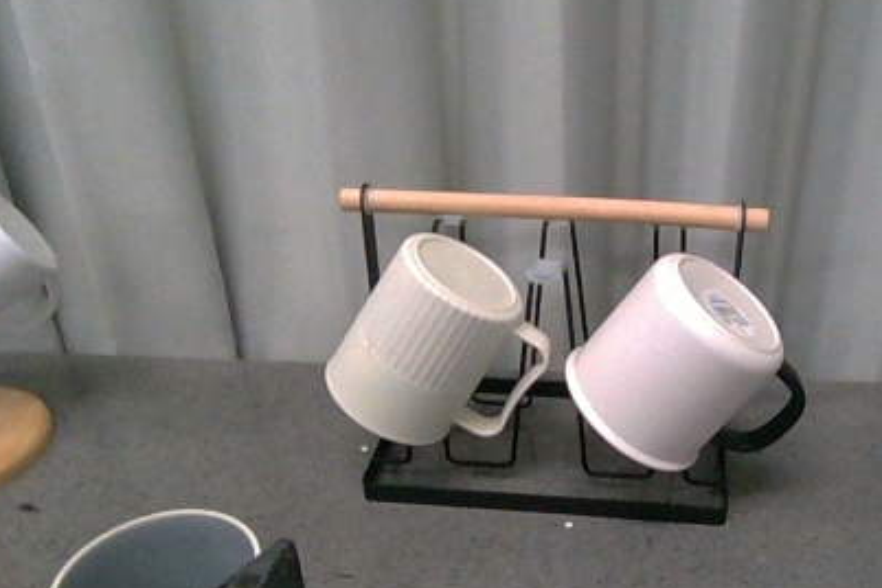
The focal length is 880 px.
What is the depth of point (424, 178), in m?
0.630
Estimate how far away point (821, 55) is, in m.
0.612
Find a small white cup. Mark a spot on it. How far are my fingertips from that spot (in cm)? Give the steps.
Where the fingertips would meet: at (642, 562), depth ≈ 10.0 cm
Small white cup: at (683, 354), depth ≈ 44.5 cm
Forward = object depth - fingertip depth = 44.5 - 10.0 = 34.5 cm
Right of the fingertips ≈ 4.8 cm
Down from the fingertips ≈ -2.9 cm
Distance = √(forward² + right² + down²) = √(34.5² + 4.8² + (-2.9)²) = 35.0 cm
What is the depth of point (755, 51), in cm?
58.1
